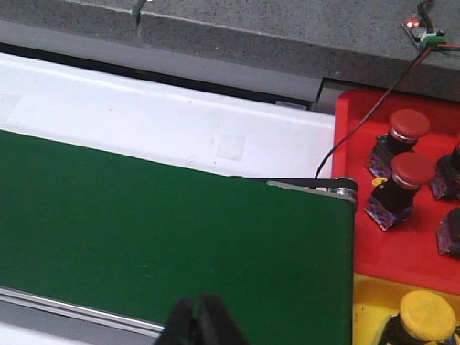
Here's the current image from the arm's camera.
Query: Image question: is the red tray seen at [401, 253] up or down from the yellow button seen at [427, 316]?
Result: Up
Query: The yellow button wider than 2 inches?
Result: No
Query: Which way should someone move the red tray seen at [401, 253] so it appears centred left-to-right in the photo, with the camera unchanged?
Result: Left
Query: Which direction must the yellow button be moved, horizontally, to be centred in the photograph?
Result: Left
